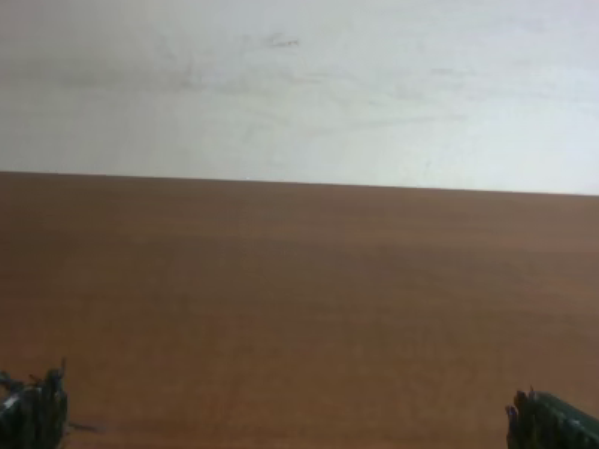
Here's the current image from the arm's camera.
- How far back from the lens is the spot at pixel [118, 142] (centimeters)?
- 61.8 centimeters
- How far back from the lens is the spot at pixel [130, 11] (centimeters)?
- 54.6 centimeters
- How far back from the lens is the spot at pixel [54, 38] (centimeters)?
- 56.3 centimeters
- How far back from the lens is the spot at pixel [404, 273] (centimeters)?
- 45.4 centimeters
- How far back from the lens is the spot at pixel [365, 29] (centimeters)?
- 54.3 centimeters
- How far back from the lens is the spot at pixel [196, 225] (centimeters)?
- 52.4 centimeters
